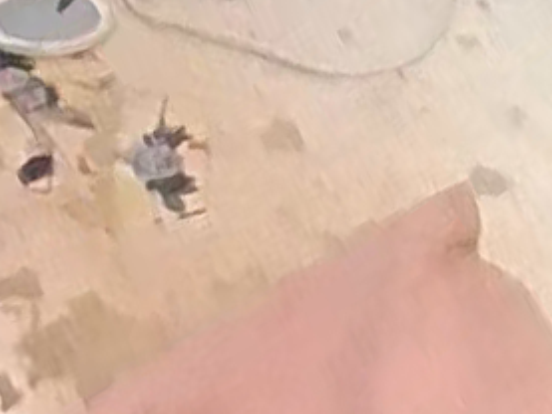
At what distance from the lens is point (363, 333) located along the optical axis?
0.437 metres

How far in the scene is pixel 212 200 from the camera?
0.525m

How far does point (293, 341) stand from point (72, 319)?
9.4cm

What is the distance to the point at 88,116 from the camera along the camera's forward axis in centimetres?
56.9

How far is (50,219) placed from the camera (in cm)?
50.6

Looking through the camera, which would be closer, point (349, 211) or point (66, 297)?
point (66, 297)

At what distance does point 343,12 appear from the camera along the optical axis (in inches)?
25.55

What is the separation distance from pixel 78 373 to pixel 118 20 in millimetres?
255

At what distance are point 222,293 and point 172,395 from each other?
0.063 m

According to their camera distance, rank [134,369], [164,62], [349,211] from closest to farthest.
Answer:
[134,369]
[349,211]
[164,62]

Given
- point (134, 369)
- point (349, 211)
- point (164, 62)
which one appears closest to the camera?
point (134, 369)

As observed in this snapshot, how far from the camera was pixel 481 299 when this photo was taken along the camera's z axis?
1.482 feet

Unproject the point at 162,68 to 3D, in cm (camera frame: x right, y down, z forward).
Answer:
(-6.0, -7.4, 59.7)

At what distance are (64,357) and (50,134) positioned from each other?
0.148 meters

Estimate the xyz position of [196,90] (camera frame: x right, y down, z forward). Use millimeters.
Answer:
(-42, -61, 586)

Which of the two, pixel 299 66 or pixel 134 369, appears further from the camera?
pixel 299 66

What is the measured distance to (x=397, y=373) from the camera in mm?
424

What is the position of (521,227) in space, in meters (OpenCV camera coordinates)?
(0.114, 0.010, 0.520)

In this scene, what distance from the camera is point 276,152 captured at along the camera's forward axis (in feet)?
1.816

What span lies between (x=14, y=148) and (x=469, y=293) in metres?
0.229

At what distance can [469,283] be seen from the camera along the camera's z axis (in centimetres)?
45.7

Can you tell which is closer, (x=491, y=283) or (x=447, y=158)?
(x=491, y=283)

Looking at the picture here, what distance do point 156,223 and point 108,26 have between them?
161 mm
